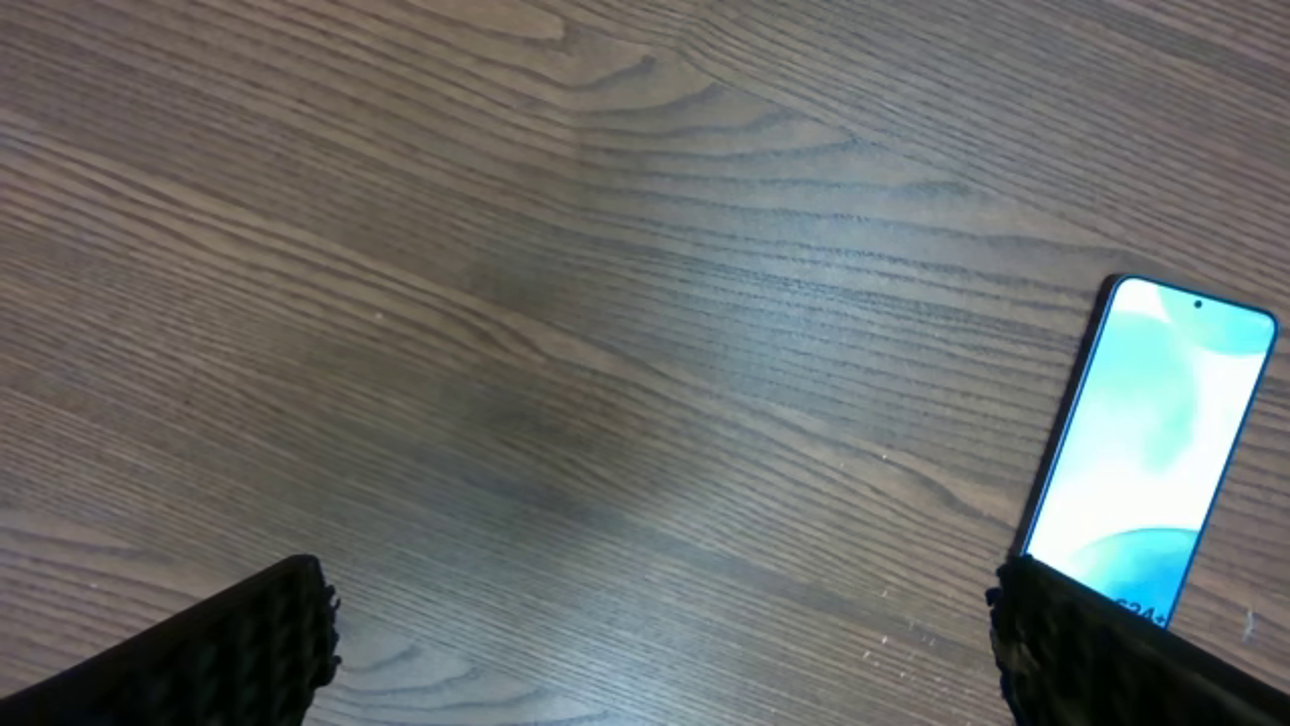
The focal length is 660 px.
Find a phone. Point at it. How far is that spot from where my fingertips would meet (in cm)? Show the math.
Where the fingertips would meet: at (639, 596), depth: about 9.5 cm
Phone: at (1176, 353), depth: about 28.2 cm
Ahead = object depth - fingertip depth = 28.2 - 9.5 = 18.7 cm
Right of the fingertips: about 23.1 cm
Down from the fingertips: about -3.8 cm
Straight-line distance = sqrt(ahead^2 + right^2 + down^2) = sqrt(18.7^2 + 23.1^2 + (-3.8)^2) = 30.0 cm
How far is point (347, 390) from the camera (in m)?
0.29
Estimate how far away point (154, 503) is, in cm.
29.6
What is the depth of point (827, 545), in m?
0.30
